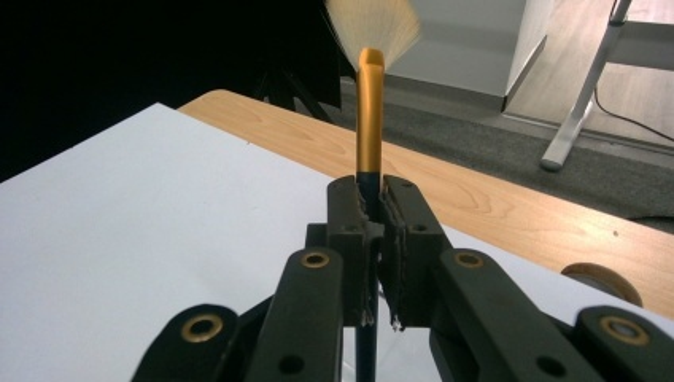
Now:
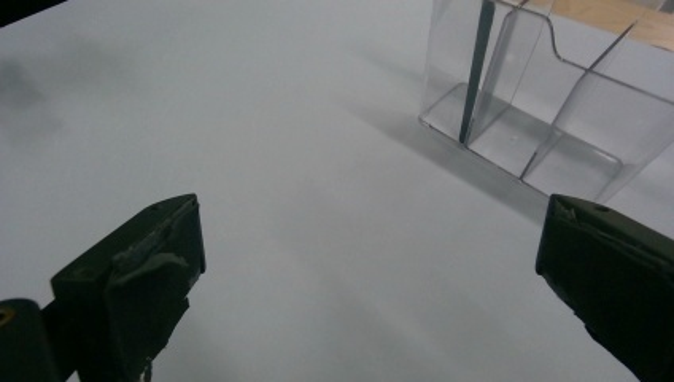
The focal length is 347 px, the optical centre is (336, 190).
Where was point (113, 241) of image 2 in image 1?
on the gripper
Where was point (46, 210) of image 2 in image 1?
out of view
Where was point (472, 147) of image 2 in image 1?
out of view
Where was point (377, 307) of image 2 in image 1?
out of view
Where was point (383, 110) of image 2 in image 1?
out of view
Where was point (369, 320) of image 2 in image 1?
out of view
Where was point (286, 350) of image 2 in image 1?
out of view
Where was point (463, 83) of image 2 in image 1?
out of view
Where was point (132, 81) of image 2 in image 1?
out of view
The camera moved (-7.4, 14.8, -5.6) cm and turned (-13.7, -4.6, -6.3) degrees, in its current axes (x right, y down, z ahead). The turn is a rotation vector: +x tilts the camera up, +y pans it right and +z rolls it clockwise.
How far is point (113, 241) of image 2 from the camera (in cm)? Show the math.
Match in image 1: it moves with the camera, so can't triangulate
Depth by eye ≈ 6.6 cm
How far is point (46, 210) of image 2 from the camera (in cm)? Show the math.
Match in image 1: out of view, so can't triangulate
Depth by eye ≈ 24.4 cm
